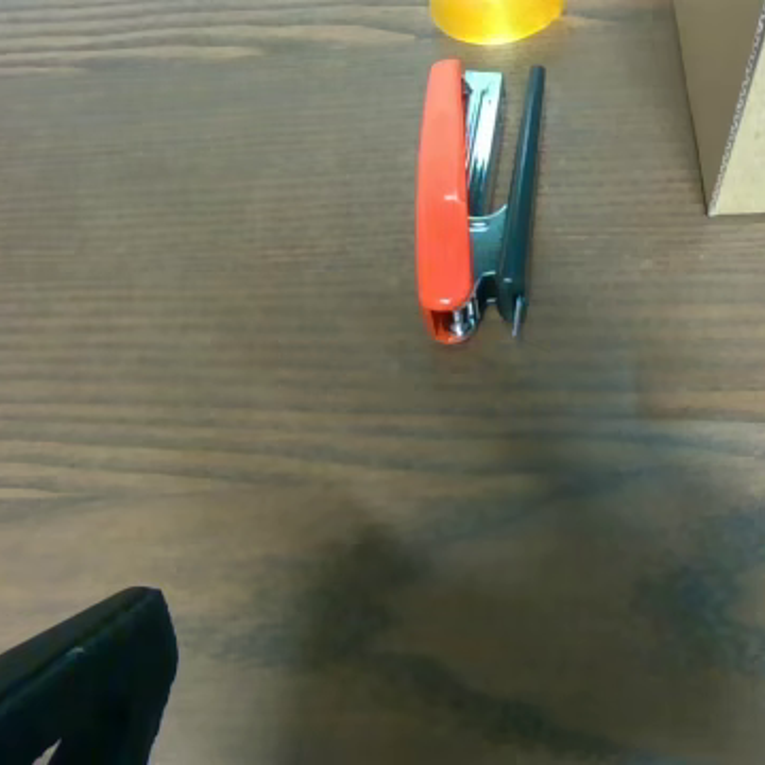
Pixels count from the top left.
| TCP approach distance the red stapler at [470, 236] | 0.127 meters |
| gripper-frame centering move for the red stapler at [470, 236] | left 0.004 meters, up 0.023 meters |
